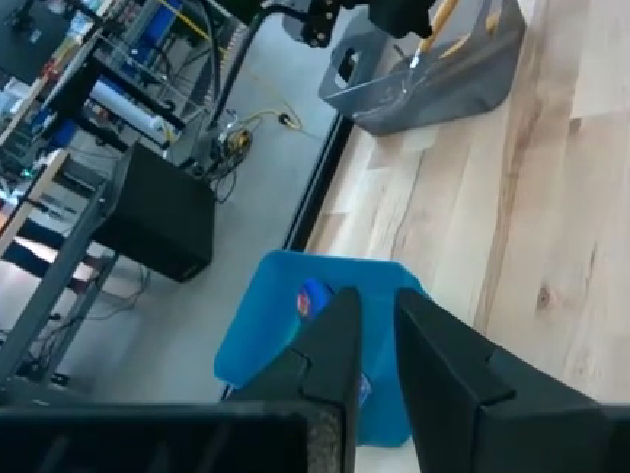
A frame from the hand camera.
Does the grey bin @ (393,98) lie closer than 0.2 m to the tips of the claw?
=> no
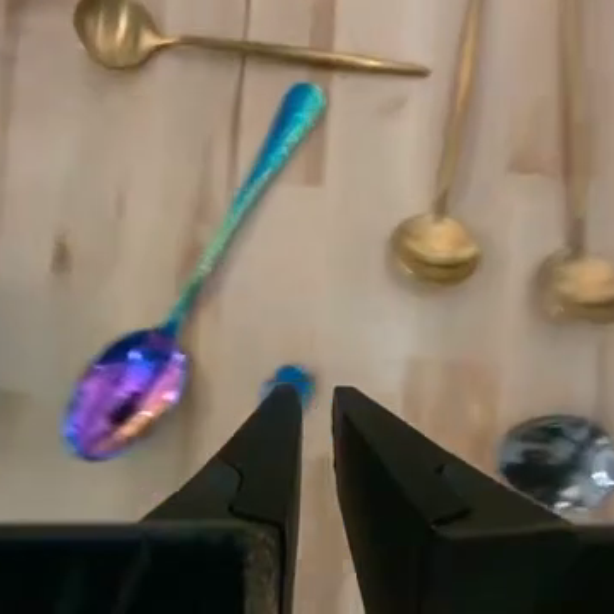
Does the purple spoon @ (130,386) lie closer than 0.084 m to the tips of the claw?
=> no
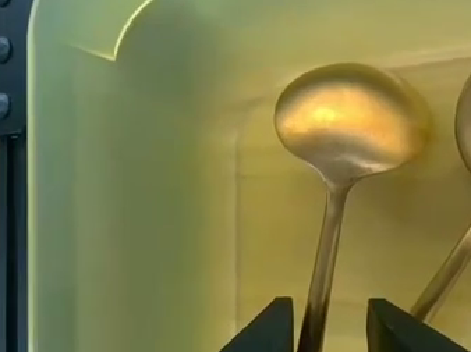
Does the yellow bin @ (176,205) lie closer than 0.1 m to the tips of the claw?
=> yes
